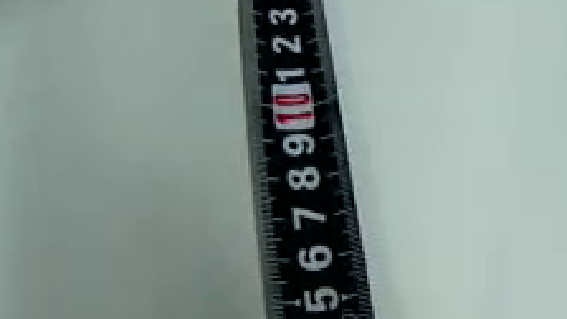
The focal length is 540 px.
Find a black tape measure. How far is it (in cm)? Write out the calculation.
Pixel: (317, 297)
Opposite edges: (255, 180), (348, 165)
Size in pixels = sqrt((348 - 255)**2 + (180 - 165)**2) = 94 px
Physical size ~ 2.2 cm
Distance from the camera = focal length * physical size / size in pixels = 540 * 2.2 / 94 = 12.6 cm
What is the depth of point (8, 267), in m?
0.141
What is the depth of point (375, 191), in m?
0.142
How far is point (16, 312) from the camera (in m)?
0.138
